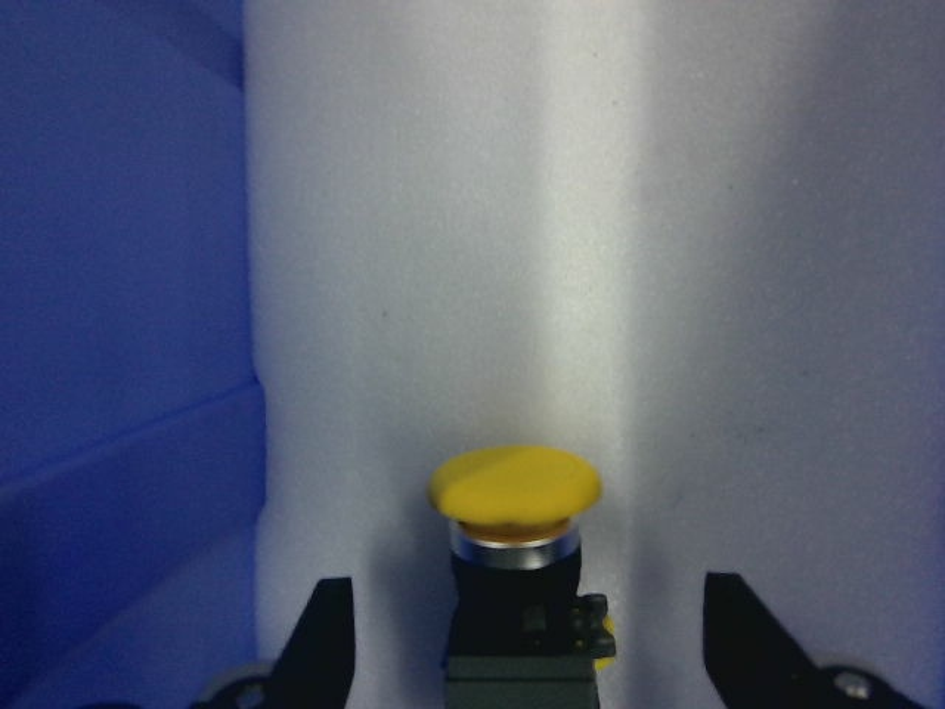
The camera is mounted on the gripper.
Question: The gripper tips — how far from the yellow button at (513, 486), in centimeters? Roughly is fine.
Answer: Around 3 centimeters, I'd say.

